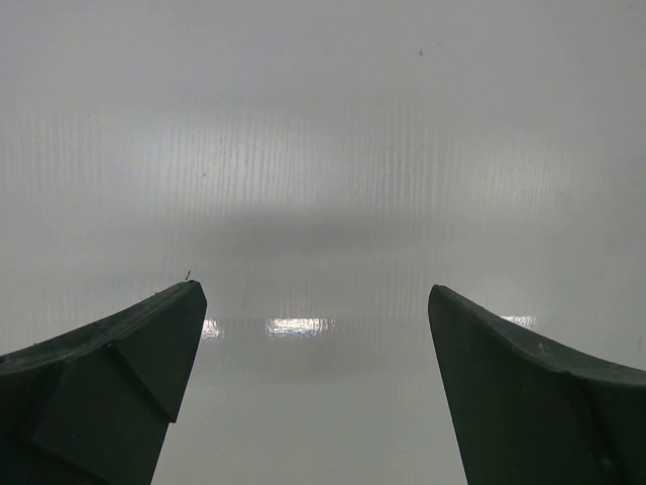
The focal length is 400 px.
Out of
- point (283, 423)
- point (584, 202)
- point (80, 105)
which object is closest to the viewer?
point (80, 105)

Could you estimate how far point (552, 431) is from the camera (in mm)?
67

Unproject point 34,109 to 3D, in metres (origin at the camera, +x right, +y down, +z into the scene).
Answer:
(-0.176, -0.082, 0.235)

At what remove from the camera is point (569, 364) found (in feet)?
0.245

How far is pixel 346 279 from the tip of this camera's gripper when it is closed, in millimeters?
133

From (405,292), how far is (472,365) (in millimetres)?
186

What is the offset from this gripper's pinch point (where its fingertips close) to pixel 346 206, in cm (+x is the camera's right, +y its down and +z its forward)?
(1.8, -4.4, 12.5)

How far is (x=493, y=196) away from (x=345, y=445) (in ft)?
0.709

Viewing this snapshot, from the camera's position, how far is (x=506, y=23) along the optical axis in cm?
28.2

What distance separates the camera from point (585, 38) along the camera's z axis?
0.964 ft

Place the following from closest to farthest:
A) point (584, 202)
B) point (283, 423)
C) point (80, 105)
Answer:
1. point (80, 105)
2. point (283, 423)
3. point (584, 202)

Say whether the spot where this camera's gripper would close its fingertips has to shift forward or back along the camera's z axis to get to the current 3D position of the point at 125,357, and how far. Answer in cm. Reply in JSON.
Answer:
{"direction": "back", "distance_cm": 5.6}

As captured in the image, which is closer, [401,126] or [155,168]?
[155,168]

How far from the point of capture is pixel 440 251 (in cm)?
29.1

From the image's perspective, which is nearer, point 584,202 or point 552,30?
point 552,30

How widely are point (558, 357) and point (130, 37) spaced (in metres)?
0.277

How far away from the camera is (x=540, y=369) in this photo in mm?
72

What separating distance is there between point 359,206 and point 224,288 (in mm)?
108

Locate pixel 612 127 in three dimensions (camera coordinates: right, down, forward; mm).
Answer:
(223, -93, 306)

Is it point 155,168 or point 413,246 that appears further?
point 413,246

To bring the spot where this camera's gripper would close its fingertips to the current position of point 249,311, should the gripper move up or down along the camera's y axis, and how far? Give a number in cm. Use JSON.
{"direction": "down", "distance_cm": 2.9}

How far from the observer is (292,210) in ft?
0.881

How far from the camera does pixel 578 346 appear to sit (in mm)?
324

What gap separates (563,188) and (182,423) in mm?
331

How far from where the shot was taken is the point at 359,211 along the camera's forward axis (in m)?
0.277

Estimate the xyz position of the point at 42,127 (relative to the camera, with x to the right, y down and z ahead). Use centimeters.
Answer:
(-17.3, -7.2, 23.7)

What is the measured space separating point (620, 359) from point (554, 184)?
165 millimetres
